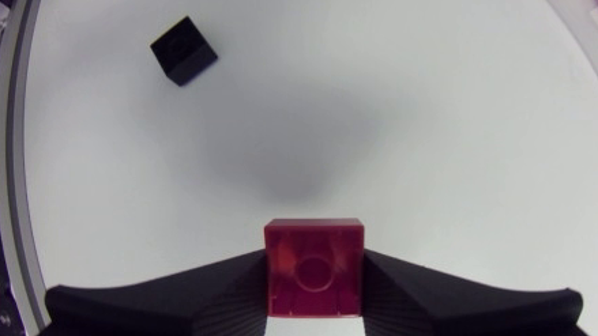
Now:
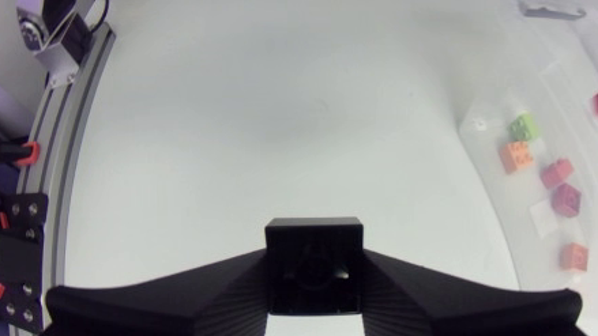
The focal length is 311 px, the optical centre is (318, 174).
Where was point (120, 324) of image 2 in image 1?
on the gripper
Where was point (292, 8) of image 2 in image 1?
out of view
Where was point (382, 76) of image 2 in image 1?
out of view
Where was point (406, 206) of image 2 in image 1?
[452, 14]
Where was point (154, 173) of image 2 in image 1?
[105, 72]
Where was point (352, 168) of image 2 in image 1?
out of view
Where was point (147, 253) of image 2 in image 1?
[114, 176]
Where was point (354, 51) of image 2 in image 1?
out of view
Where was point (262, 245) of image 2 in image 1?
[266, 103]
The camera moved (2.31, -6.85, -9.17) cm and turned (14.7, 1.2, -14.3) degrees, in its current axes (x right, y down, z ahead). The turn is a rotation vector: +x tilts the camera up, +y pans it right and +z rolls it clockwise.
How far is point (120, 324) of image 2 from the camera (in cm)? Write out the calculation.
In image 1: it moves with the camera, so can't triangulate
Estimated depth ≈ 3.7 cm
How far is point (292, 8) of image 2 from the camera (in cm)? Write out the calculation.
In image 1: out of view, so can't triangulate
Estimated depth ≈ 39.6 cm
